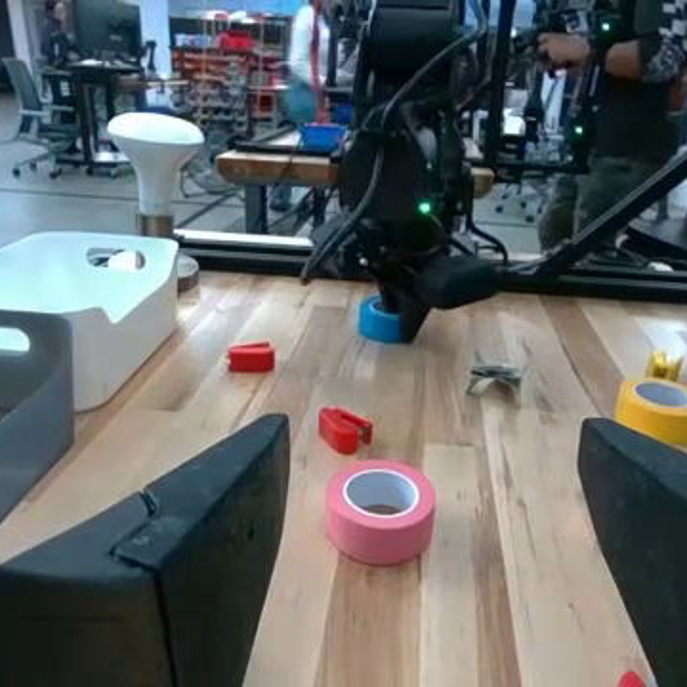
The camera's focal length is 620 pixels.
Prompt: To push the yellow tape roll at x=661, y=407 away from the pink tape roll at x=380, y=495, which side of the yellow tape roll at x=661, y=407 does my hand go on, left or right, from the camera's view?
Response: left

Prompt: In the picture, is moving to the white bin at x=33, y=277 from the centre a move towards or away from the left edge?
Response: towards

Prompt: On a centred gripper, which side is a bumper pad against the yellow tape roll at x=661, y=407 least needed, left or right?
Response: left

